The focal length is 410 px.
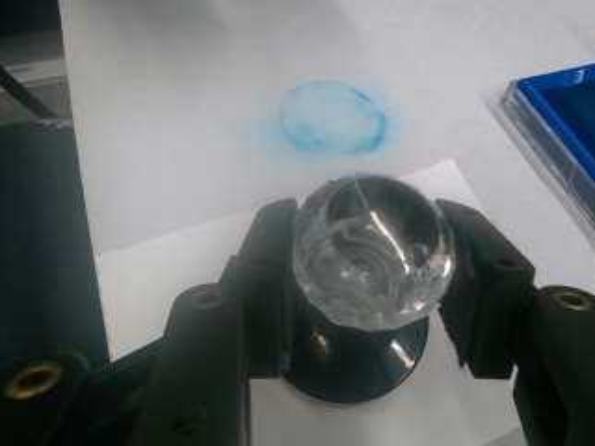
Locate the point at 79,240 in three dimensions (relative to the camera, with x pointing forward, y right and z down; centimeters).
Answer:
(17.9, -9.2, 0.8)

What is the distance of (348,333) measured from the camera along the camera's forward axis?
0.091m

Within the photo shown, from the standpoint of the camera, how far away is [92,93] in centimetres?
18.5

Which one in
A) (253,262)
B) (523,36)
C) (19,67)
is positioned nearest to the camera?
(253,262)

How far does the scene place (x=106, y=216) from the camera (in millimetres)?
155

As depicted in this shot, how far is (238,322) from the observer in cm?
6.6

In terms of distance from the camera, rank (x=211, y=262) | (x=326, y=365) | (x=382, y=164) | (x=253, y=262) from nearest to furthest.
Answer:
1. (x=253, y=262)
2. (x=326, y=365)
3. (x=211, y=262)
4. (x=382, y=164)

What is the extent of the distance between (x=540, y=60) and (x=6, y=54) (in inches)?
47.81

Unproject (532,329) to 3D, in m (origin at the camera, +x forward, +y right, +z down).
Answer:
(0.065, 0.040, 0.018)

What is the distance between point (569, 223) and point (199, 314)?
0.522 feet

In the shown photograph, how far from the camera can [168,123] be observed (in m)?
0.178

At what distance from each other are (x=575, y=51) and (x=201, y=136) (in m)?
0.211

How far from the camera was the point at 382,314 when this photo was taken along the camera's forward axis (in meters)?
0.073

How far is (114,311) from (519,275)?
0.122 meters

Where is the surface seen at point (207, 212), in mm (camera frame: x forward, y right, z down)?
(157, -34, -4)

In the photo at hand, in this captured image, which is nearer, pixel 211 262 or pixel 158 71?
pixel 211 262

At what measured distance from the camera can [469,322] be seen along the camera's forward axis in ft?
0.252

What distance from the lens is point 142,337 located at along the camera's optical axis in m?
0.134

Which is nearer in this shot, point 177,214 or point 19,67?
point 177,214

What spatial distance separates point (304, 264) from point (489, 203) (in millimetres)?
118

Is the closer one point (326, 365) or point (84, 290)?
point (326, 365)

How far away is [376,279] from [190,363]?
0.115ft

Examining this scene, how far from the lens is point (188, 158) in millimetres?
169
